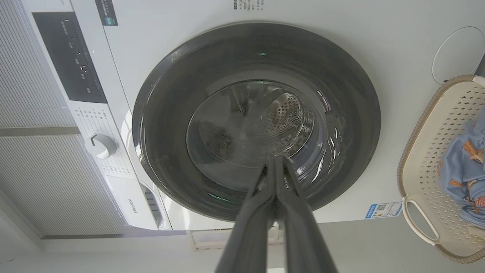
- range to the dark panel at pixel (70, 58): 34.4 centimeters
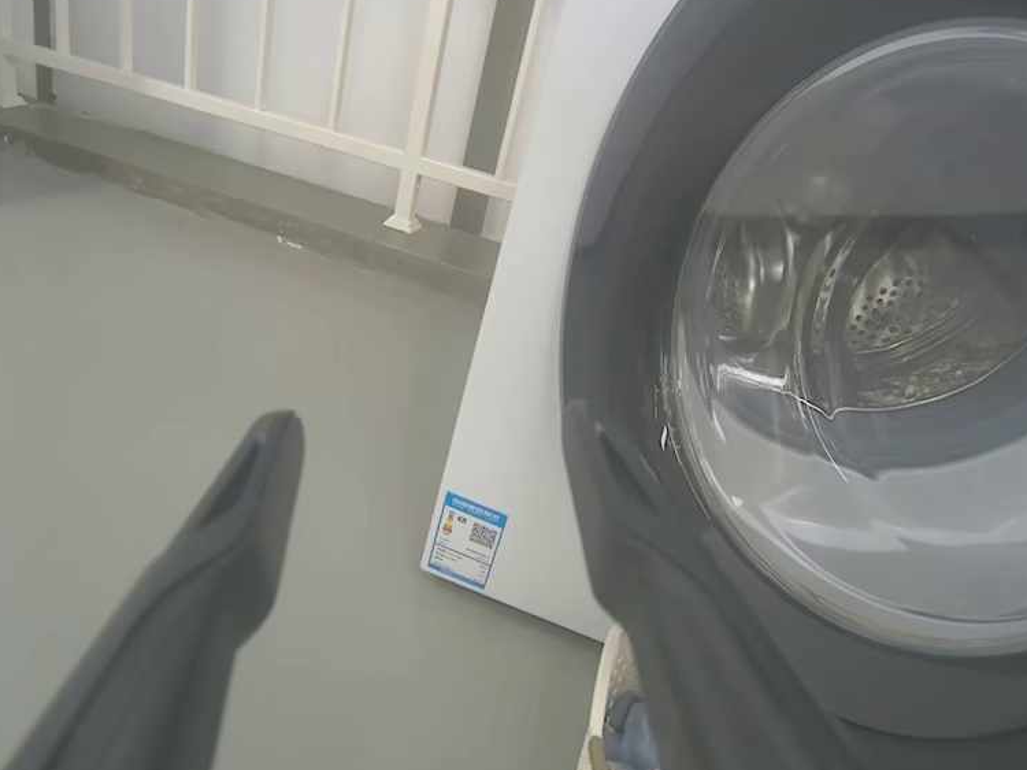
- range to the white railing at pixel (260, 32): 132.4 centimeters
